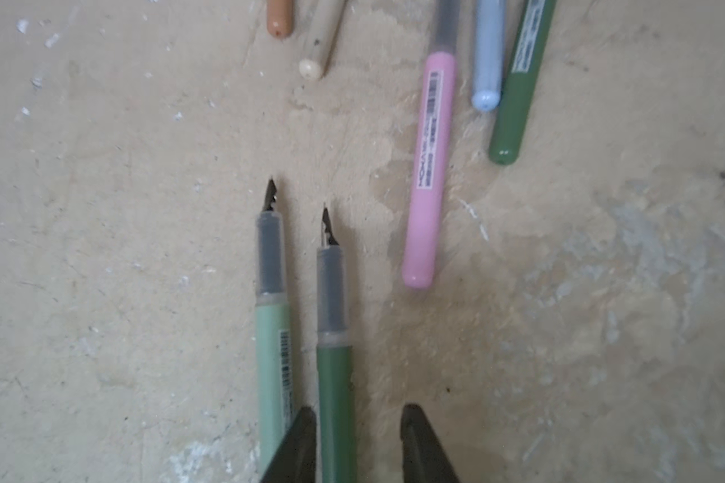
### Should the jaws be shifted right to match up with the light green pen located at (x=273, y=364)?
no

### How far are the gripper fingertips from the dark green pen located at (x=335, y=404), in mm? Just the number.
24

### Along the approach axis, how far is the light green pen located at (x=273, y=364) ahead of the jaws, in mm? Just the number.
27

